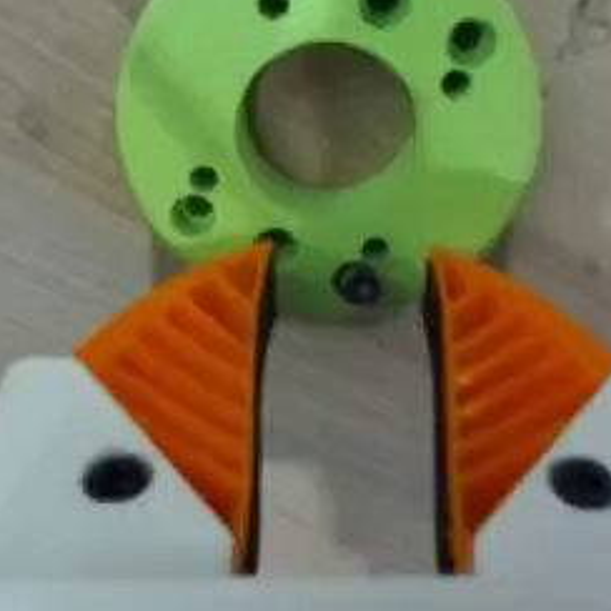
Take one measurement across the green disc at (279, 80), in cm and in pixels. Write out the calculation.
True size ≈ 8.5 cm
Edge pixels: (144, 11), (516, 201)
Size in pixels = √((516 - 144)² + (201 - 11)²) = 418 px
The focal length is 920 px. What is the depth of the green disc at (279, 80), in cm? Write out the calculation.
Distance from the camera = focal length × true size / size in pixels = 920 × 8.5 / 418 = 18.7 cm
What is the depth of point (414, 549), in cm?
25.0
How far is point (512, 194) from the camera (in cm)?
19.1
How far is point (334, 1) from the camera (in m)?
0.178
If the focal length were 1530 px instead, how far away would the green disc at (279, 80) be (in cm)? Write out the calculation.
Distance from the camera = focal length × true size / size in pixels = 1530 × 8.5 / 418 = 31.1 cm
